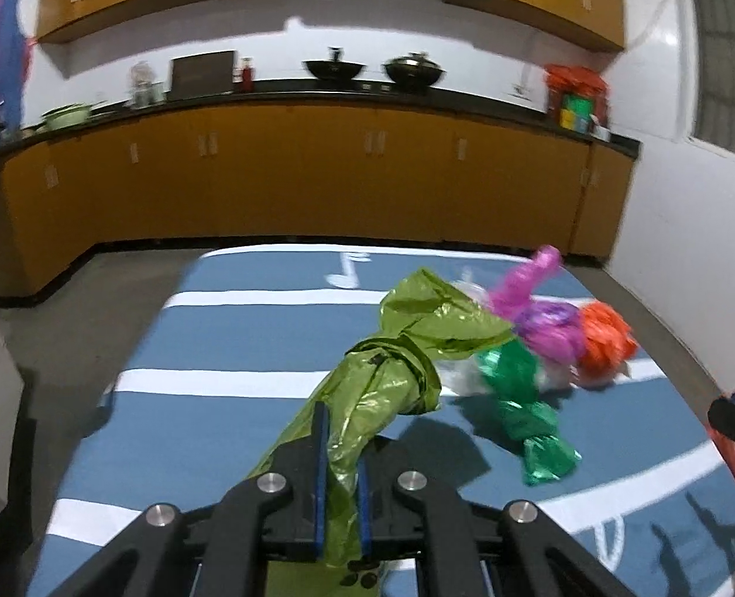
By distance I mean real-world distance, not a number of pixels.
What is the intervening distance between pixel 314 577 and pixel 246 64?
222.0cm

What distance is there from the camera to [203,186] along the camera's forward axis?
4.975ft

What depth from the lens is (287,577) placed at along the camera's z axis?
0.268 ft

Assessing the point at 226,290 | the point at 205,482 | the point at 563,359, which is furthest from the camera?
the point at 226,290

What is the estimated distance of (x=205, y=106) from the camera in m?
1.333

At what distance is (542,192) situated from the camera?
1.673m

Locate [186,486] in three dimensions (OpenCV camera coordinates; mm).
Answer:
(-107, 111, 172)

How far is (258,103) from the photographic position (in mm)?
1365

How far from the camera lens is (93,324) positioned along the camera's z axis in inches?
42.89

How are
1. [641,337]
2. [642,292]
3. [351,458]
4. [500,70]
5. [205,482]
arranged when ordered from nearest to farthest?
[351,458] < [205,482] < [641,337] < [642,292] < [500,70]

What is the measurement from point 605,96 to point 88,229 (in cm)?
316.5

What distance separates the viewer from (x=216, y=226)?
1623 mm

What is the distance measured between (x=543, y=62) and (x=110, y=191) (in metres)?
2.677

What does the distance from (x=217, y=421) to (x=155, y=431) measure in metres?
0.046

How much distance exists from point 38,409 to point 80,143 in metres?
1.360

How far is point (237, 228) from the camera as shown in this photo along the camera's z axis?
5.394 feet

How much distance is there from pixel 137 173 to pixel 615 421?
1925 millimetres

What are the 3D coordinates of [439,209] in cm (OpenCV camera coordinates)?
(35.1, -43.4, 169.4)

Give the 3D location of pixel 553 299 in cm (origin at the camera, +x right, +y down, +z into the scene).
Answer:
(24.3, -0.3, 42.5)

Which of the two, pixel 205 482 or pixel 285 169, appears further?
pixel 285 169

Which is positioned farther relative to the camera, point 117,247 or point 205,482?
point 117,247

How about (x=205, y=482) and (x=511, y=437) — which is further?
(x=511, y=437)

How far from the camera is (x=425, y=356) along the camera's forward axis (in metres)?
0.128
